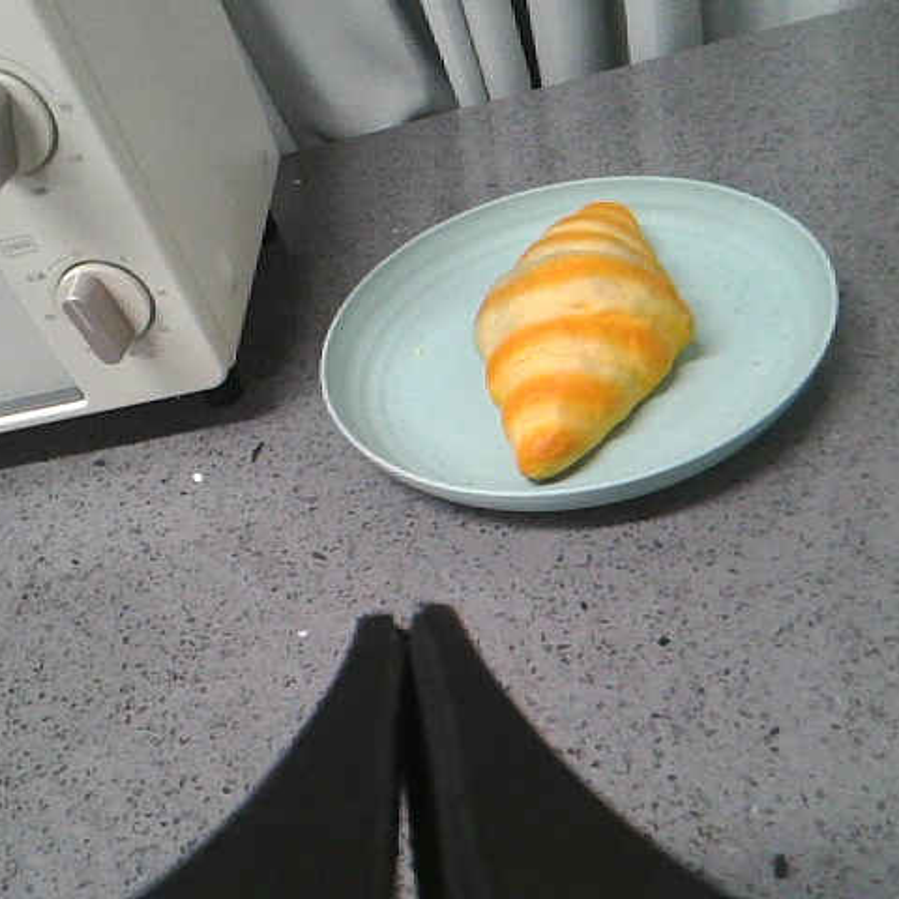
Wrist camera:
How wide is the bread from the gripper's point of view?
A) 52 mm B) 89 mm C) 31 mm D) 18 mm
B
